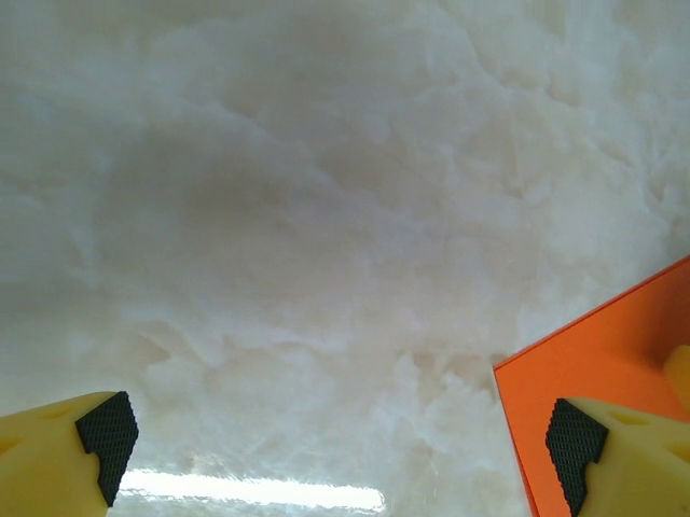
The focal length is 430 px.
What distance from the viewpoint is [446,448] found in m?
0.17

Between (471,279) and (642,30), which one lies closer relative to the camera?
(471,279)

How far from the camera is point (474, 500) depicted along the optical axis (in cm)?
17.6

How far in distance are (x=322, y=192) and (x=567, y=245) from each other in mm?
113

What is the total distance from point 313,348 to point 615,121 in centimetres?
16.6

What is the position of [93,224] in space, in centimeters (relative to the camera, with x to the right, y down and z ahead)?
(-6.9, -1.1, 11.9)

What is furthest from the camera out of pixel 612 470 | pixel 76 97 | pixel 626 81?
pixel 626 81

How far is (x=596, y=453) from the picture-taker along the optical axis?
78 mm

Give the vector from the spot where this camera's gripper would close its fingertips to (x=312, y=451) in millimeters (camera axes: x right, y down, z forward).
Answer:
(-10, 32, 55)

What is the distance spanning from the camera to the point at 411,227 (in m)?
0.15

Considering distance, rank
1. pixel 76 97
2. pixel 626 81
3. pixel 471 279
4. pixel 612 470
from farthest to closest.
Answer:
pixel 626 81, pixel 471 279, pixel 76 97, pixel 612 470

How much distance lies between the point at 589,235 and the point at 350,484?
0.14 meters

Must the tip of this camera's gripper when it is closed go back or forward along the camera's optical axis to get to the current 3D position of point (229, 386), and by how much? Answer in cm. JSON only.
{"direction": "forward", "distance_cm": 4.3}

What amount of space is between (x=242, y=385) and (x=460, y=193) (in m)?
0.10

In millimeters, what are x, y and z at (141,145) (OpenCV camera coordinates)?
(-57, -34, 122)

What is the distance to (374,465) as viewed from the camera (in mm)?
158

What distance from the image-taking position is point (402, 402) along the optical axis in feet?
0.52

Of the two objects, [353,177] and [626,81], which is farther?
[626,81]

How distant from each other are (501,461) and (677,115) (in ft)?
0.60

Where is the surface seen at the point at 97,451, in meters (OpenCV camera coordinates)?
(-0.047, 0.037, 0.082)

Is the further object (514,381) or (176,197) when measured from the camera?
(514,381)

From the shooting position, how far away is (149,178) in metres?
0.12

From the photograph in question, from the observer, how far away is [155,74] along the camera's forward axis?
121 mm

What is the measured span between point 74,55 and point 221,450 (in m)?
0.12

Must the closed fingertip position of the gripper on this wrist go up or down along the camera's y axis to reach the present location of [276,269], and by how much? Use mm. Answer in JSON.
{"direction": "up", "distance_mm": 32}

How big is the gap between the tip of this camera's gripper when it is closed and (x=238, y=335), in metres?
0.06

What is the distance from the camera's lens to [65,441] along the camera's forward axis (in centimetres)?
7.3
